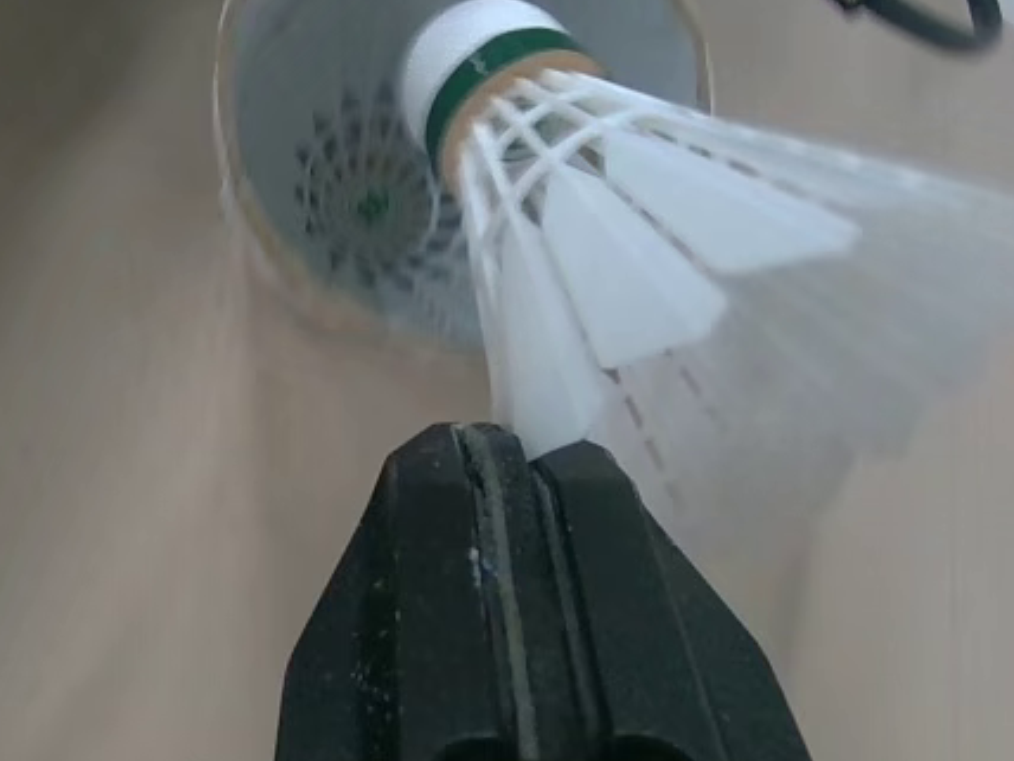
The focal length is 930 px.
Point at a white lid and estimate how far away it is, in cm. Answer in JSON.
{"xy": [446, 43], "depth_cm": 12.8}
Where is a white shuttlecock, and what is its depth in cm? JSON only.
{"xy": [614, 257], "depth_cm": 9.6}
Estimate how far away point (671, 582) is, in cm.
6.9
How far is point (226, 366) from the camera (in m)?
0.235
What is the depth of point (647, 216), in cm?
9.7
